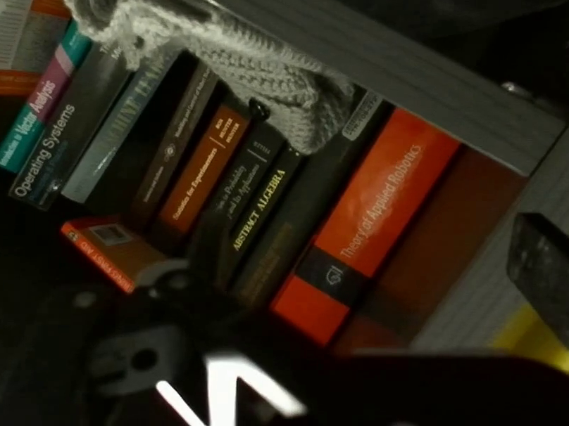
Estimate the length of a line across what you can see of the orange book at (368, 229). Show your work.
Actual size ≈ 4.8 cm
Edge pixels: (334, 208), (392, 245)
Size in the image = √((392 − 334)² + (245 − 208)²) = 69 px
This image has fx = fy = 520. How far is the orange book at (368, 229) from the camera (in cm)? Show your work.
Depth = focal length × actual size / size in the image = 520 × 4.8 / 69 = 36.2 cm
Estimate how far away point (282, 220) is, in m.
0.406
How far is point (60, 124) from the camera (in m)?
0.420
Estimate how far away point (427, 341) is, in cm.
21.2
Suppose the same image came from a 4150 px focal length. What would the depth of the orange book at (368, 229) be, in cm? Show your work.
Depth = focal length × actual size / size in the image = 4150 × 4.8 / 69 = 288.7 cm
